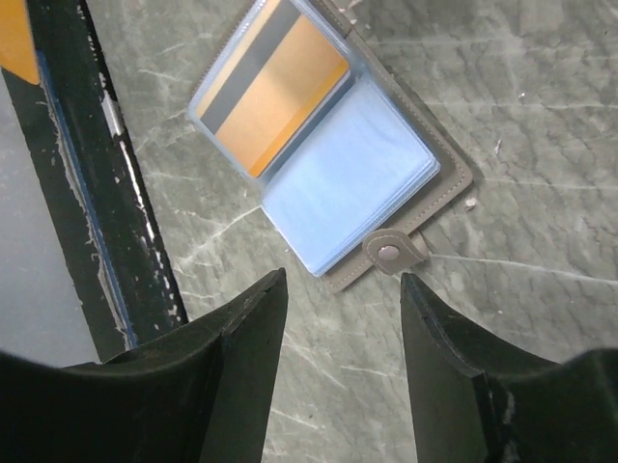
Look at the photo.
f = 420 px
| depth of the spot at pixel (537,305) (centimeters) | 18.8 |
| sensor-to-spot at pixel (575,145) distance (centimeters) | 16.9 |
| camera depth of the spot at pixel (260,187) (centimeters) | 25.4 |
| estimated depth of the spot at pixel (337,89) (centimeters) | 21.2 |
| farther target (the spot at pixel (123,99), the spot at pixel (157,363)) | spot at pixel (123,99) |
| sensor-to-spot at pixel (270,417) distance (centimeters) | 29.6 |
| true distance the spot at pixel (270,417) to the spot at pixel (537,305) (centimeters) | 19.6 |
